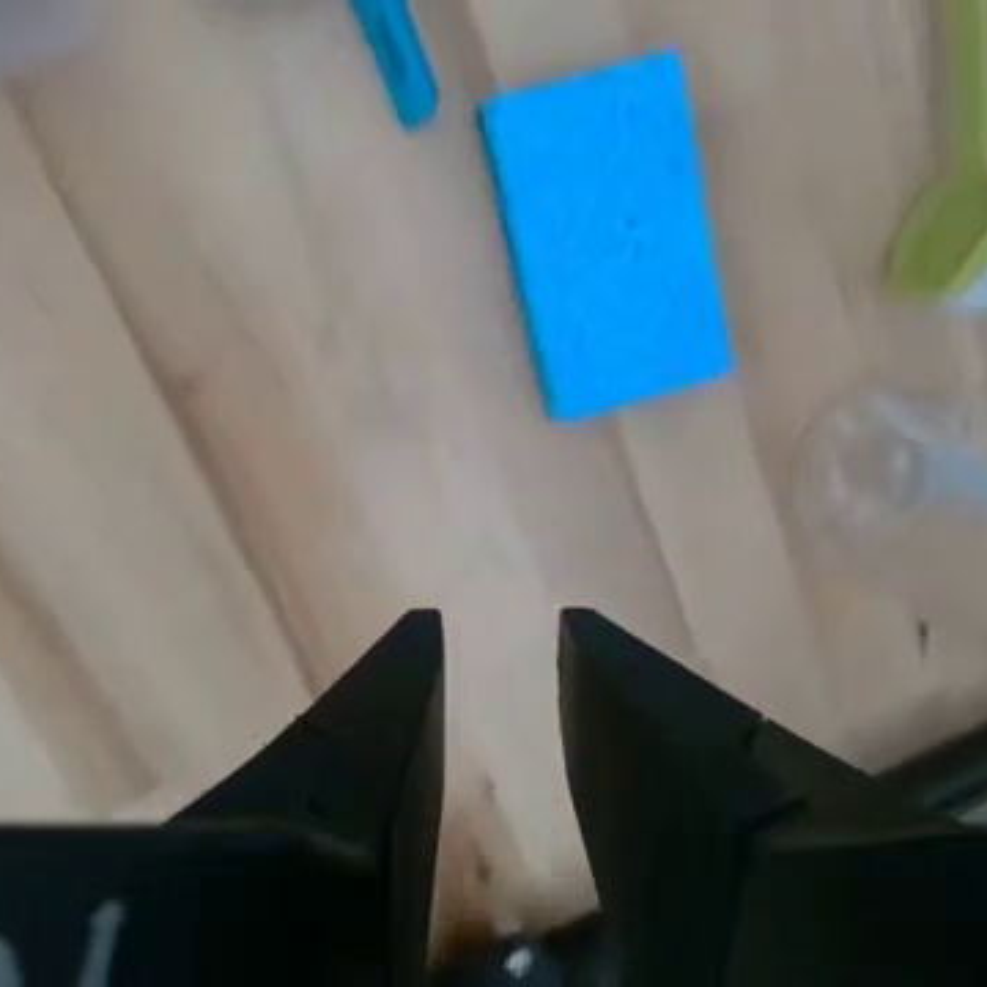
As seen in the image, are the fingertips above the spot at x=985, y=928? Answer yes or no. Yes.
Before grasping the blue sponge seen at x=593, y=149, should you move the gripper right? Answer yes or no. yes
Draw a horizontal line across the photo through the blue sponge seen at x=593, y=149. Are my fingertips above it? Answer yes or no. No.
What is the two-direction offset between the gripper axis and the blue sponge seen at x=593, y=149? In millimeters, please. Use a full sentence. To line the gripper up with the blue sponge seen at x=593, y=149 in its own frame, it should move 41mm to the right and 64mm up.
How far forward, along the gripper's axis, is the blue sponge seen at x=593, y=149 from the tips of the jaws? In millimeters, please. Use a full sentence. Measured along the approach axis, the fingertips are short of the blue sponge seen at x=593, y=149 by 198mm.
